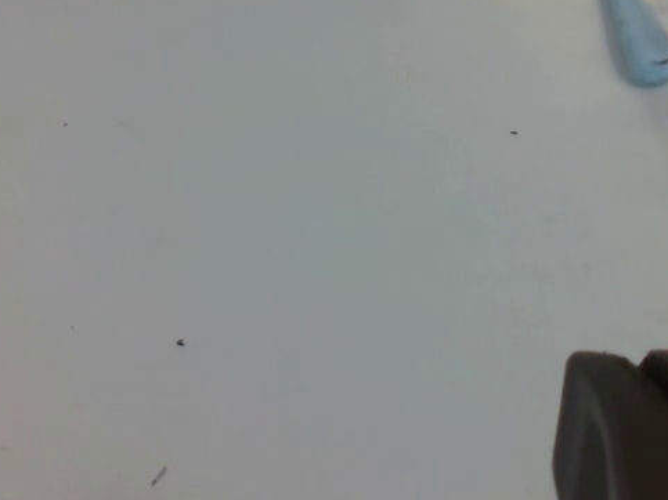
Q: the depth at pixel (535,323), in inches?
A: ~11.6 inches
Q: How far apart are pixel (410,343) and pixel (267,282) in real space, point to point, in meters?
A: ~0.061 meters
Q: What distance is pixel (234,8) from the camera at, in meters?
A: ~0.445 meters
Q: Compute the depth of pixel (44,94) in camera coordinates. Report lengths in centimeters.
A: ~40.8 centimeters
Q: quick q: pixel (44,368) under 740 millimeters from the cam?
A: yes
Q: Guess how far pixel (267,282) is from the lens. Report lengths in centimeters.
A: ~31.9 centimeters
